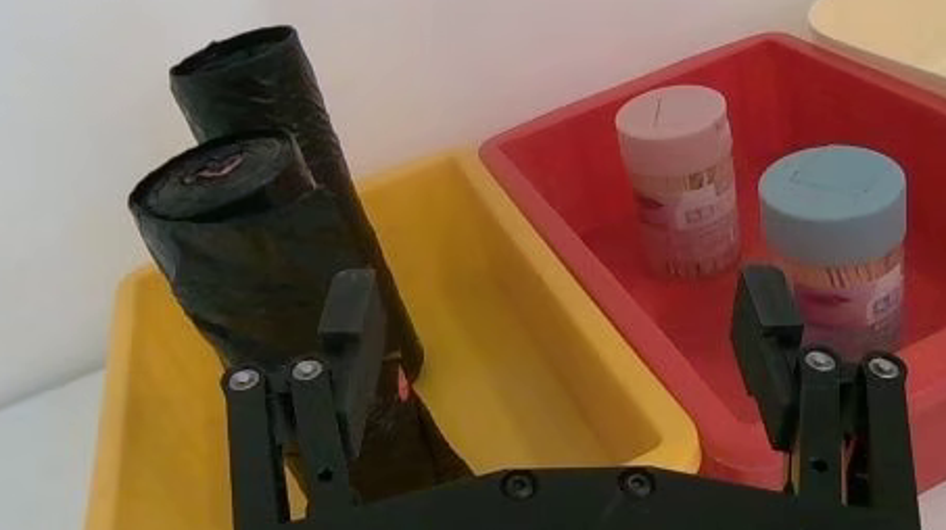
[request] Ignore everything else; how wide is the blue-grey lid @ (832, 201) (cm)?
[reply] Width-wise, the blue-grey lid @ (832, 201) comes in at 4.8 centimetres.
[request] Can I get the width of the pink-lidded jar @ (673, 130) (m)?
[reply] Side to side, the width of the pink-lidded jar @ (673, 130) is about 0.047 metres.
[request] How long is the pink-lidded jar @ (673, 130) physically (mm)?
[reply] Based on the photo, the length of the pink-lidded jar @ (673, 130) is estimated at 89 millimetres.
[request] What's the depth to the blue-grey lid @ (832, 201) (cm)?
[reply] The blue-grey lid @ (832, 201) appears at a camera distance of 28.7 centimetres.
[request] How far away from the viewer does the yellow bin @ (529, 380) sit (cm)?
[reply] The distance between the lens and the yellow bin @ (529, 380) is 37.2 centimetres.
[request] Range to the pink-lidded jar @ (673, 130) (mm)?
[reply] From where the picture was taken, the pink-lidded jar @ (673, 130) is about 356 millimetres away.
